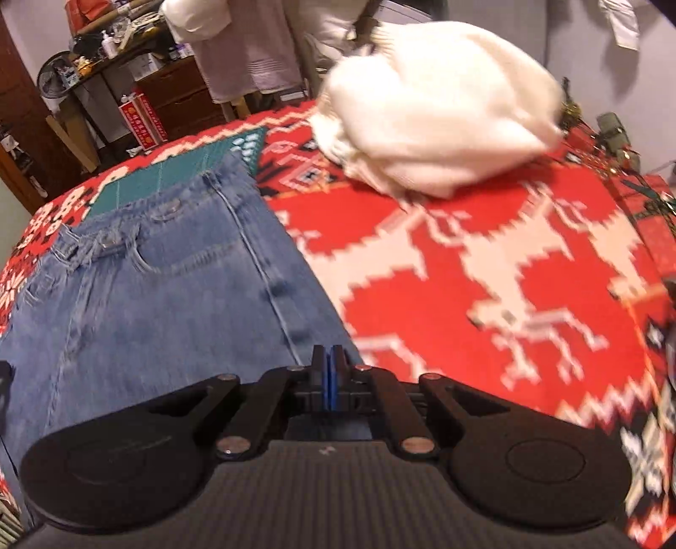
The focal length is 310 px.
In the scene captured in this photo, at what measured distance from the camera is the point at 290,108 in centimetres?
38.8

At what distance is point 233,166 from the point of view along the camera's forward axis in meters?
0.28

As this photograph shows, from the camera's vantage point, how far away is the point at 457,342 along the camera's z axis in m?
0.16

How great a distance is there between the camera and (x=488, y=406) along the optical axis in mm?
69

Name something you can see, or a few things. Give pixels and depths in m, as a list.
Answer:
- sweater [440,127]: 0.187 m

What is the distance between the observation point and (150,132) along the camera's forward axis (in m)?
1.64

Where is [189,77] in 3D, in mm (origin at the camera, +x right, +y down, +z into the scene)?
(-714, -1043, 1286)

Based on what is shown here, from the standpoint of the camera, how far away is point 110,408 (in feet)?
0.56

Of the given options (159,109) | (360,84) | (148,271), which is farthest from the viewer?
(159,109)

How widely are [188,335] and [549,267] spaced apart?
0.25 m

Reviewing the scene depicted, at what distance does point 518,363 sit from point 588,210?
0.16 m

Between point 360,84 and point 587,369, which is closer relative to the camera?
point 587,369

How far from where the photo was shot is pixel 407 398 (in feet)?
0.25

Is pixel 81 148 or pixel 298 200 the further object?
pixel 81 148

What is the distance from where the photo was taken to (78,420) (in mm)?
167

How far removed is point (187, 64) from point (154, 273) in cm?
156.9

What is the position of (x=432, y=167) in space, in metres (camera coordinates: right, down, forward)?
(0.075, -0.078, 0.204)

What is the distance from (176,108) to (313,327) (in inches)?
70.98
